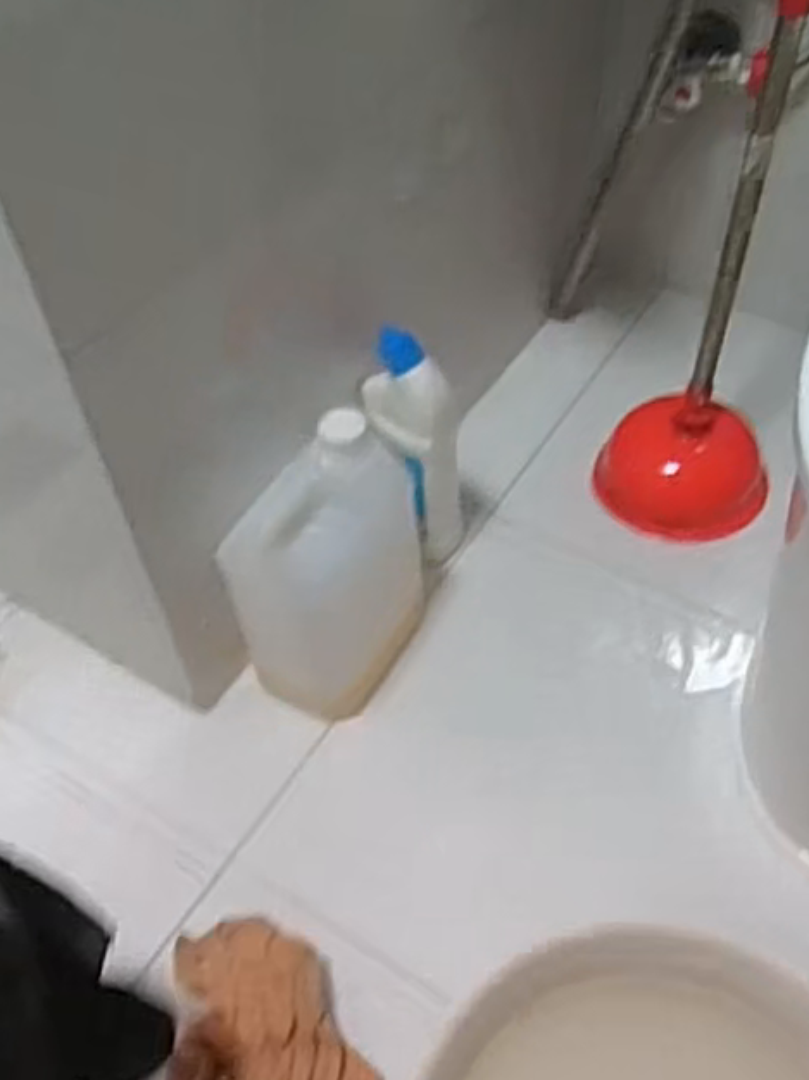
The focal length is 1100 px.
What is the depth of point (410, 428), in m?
0.914
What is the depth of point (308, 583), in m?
0.826
